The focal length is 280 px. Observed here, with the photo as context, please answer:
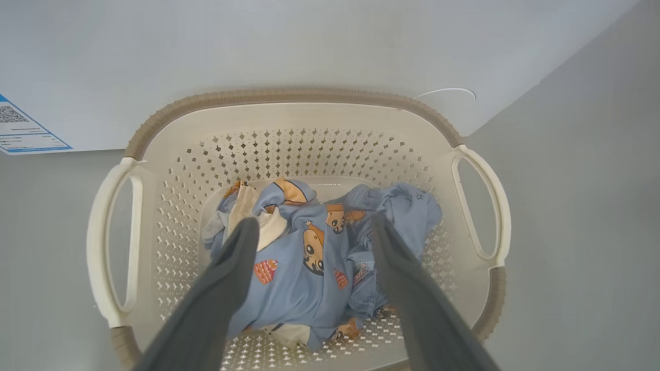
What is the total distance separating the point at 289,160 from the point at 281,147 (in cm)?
2.8

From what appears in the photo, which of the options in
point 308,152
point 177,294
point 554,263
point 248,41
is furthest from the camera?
point 554,263

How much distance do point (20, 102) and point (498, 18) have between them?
376 mm

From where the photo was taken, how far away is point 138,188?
0.20 meters

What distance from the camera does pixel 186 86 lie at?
0.22m

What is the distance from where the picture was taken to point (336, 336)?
24.2cm

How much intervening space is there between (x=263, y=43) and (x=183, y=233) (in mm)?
181

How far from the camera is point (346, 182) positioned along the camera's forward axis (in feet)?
1.15

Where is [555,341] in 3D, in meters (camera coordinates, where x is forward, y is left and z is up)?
(0.352, -0.281, -0.195)

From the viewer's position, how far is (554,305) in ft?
1.21

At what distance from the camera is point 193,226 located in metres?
0.27

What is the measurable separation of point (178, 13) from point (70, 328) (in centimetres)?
30.1

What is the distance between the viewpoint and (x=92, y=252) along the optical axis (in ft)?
0.51

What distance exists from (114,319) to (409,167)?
10.68 inches

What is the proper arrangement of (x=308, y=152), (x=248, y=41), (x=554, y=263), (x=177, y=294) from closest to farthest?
(x=248, y=41), (x=177, y=294), (x=308, y=152), (x=554, y=263)

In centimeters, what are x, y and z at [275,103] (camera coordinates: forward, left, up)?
(24.2, 4.7, 7.1)

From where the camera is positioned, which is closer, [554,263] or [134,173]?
[134,173]

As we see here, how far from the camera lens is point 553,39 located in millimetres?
235

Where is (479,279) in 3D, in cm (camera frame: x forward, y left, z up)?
(23.5, -12.3, -7.8)

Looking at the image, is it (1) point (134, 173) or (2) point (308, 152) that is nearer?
(1) point (134, 173)

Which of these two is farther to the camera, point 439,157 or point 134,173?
point 439,157

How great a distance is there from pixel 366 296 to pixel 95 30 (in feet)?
0.99

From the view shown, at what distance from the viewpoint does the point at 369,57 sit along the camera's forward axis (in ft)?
0.74
